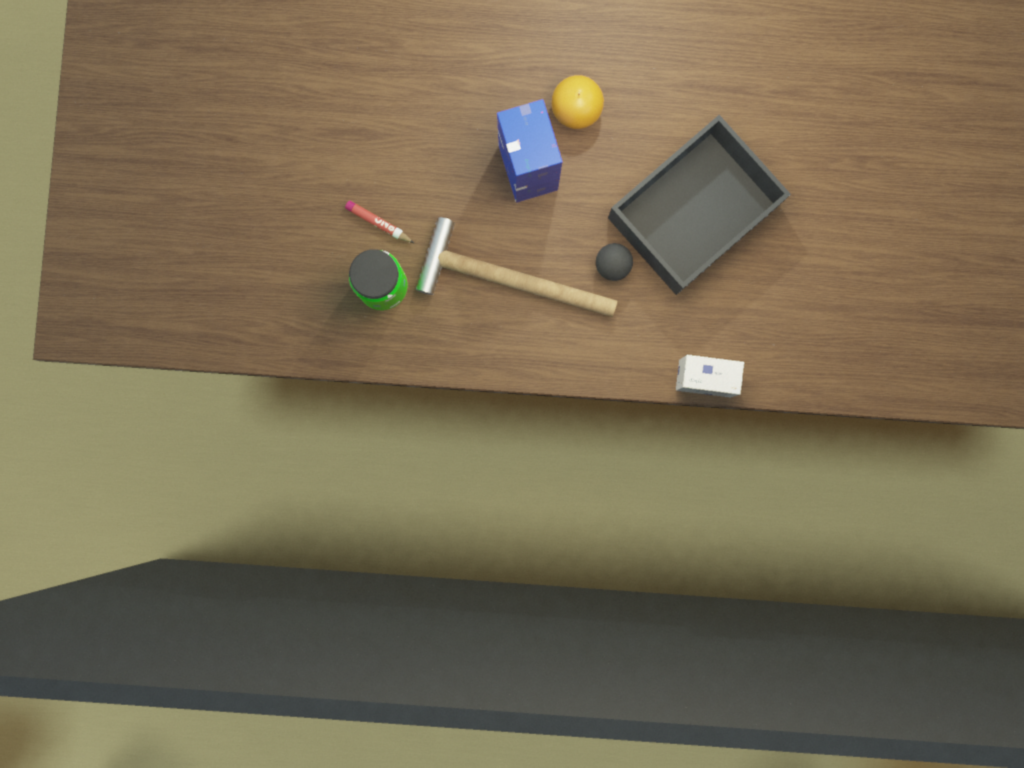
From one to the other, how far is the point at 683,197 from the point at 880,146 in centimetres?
30.1

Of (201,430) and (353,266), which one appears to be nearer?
(353,266)

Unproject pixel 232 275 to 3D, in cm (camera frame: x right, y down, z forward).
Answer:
(-40.9, -15.9, 174.1)

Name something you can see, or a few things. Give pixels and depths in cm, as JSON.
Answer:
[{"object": "jar", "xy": [378, 279], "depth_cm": 162.3}, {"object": "marker", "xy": [377, 221], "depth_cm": 173.2}]

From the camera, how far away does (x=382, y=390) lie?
8.198ft

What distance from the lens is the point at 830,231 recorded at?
1.74 metres

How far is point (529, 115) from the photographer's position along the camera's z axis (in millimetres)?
1589

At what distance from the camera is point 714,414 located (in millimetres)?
2494

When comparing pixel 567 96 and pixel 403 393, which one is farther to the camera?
pixel 403 393

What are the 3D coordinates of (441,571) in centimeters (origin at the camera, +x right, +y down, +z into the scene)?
(-14.7, 39.0, 247.3)

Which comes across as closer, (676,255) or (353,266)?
(353,266)

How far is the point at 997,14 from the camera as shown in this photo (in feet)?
5.79

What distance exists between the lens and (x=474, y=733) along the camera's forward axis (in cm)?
245.0

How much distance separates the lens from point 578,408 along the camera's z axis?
2495 millimetres

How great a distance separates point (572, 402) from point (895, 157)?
3.090 feet

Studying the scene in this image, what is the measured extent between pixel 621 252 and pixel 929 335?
0.47 meters

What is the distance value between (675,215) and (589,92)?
0.22m

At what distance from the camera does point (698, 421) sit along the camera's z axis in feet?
8.18
